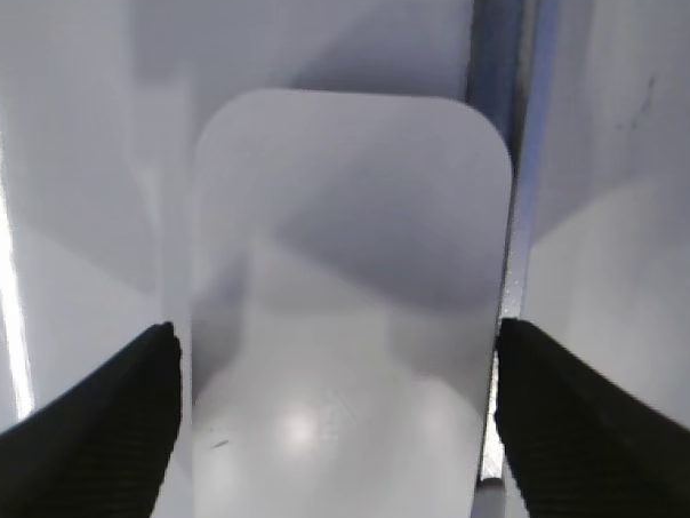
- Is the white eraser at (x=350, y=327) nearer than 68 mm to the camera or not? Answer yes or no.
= no
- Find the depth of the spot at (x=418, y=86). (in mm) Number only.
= 129
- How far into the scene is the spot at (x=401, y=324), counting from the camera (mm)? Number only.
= 112
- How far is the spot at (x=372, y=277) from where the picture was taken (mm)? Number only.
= 110
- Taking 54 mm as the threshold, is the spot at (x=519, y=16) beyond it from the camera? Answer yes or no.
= yes
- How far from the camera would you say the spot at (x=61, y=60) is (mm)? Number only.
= 133
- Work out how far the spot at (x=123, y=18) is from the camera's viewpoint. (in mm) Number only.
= 129
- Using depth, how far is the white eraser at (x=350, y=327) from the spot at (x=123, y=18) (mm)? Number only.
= 88
